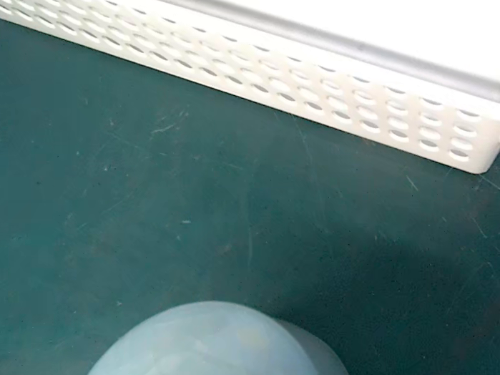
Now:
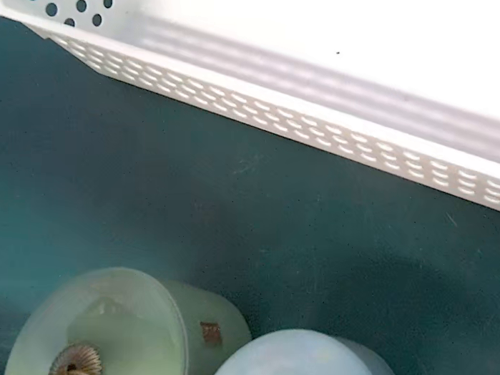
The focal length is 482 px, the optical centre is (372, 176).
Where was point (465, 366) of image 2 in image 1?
[427, 353]
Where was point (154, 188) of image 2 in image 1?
[56, 150]
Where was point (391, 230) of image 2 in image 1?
[341, 197]
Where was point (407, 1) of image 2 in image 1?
out of view
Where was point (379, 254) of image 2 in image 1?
[327, 224]
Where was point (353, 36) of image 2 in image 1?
out of view
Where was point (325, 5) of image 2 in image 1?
out of view
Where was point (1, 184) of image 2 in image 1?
out of view
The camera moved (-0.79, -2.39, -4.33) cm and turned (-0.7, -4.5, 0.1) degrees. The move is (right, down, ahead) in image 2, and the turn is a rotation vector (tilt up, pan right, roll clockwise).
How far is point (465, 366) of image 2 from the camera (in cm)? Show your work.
In image 1: (427, 353)
Lens distortion: small, but non-square pixels can throw off triangulation
Depth by eye ≈ 26.5 cm
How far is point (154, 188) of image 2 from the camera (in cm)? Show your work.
In image 1: (56, 150)
Lens distortion: small
With the camera's turn undone = (56, 150) rotated by (0.7, 4.5, -0.1) degrees = (107, 146)
Parallax in x = 107 − 154 = -47 px
Pixels from centre = 107 − 372 = -265 px
Depth = (focal length × move right − pixels from centre × move ahead) / parallax = (482 × (-0.79) − (-265) × (-4.33)) / (-47) = (-380.78 − 1147.45) / (-47) = -1528.23 / (-47) = 32.5 cm
